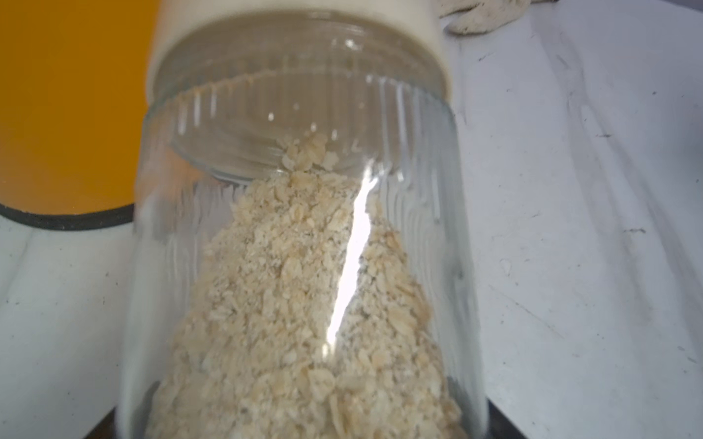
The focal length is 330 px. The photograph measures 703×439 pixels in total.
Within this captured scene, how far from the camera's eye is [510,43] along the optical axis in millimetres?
345

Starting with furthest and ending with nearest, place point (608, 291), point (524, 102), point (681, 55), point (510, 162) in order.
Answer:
point (681, 55)
point (524, 102)
point (510, 162)
point (608, 291)

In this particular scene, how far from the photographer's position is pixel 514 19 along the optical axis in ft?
1.197

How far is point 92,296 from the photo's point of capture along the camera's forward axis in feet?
0.584

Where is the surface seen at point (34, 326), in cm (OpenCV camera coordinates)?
(-17.9, 5.7, 16.6)

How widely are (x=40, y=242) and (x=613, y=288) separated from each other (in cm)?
35.7

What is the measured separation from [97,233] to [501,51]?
37.4cm

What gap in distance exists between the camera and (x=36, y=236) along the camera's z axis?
0.190 m

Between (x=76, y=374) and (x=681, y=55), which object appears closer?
(x=76, y=374)

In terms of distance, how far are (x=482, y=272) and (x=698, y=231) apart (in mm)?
154

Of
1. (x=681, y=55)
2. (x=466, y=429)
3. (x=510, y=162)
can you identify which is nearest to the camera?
(x=466, y=429)

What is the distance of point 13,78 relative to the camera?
116 mm

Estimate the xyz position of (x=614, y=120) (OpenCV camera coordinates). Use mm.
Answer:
(212, -78, 302)

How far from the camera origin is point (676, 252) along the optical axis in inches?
9.56

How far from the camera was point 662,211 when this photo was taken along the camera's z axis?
0.258m

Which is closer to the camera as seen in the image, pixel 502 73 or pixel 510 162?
pixel 510 162

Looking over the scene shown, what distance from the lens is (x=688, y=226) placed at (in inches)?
10.02

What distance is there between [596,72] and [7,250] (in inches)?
19.16

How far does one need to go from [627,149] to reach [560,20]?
16.8 centimetres

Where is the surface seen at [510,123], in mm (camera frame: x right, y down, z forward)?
(126, -74, 288)

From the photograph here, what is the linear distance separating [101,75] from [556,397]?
265 mm

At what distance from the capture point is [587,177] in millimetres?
267
